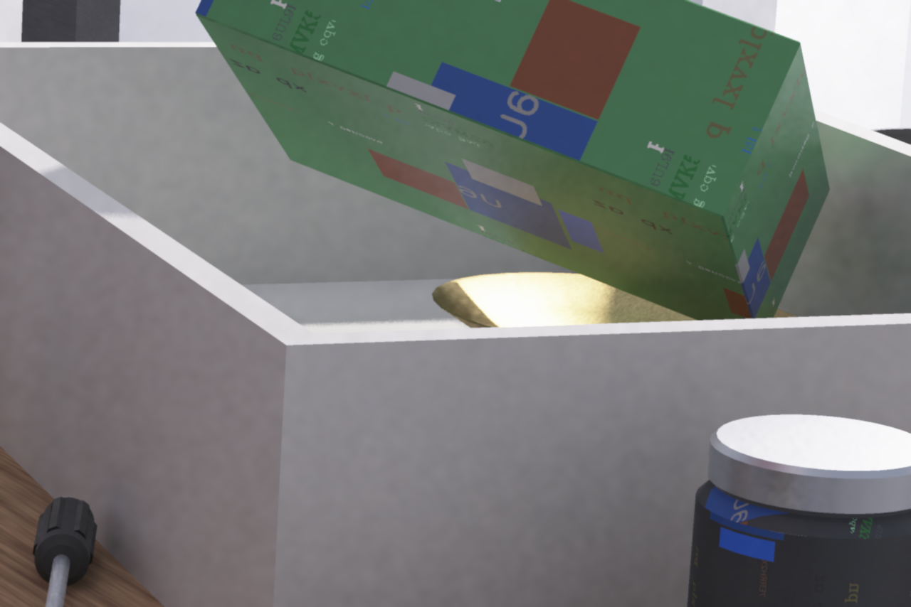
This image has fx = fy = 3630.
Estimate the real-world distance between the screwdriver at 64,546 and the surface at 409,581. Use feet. about 0.5 feet
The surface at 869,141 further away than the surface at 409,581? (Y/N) Y
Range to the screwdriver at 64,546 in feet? about 4.2 feet
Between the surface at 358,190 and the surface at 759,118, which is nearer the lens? the surface at 759,118
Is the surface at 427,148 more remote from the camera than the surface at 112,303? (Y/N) Y
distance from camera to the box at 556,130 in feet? about 4.7 feet
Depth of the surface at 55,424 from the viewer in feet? about 4.5 feet
